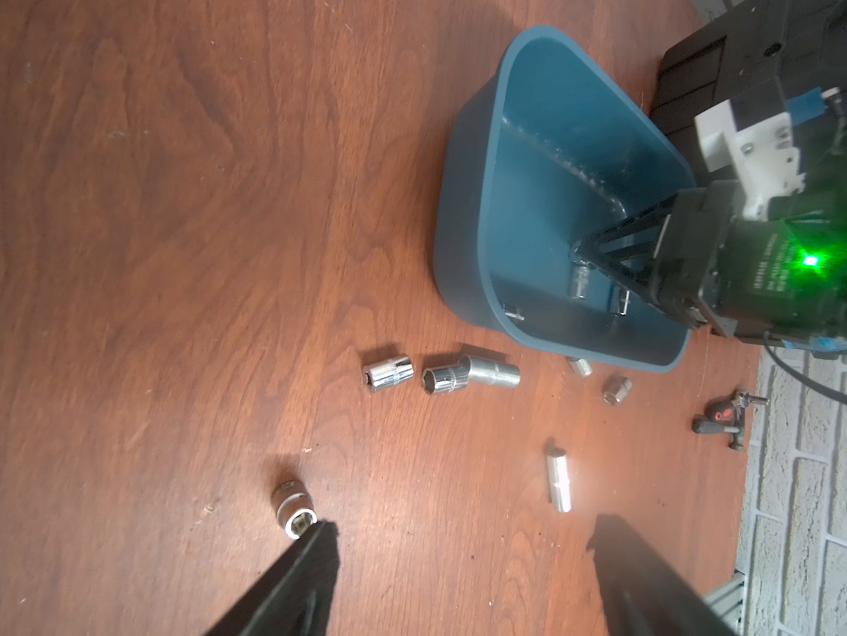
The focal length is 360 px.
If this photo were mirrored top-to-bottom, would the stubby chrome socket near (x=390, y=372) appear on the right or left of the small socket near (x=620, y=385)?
left
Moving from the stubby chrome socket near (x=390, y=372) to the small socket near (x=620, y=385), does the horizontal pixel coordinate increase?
yes
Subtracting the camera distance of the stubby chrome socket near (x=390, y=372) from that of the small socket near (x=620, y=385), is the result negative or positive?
positive
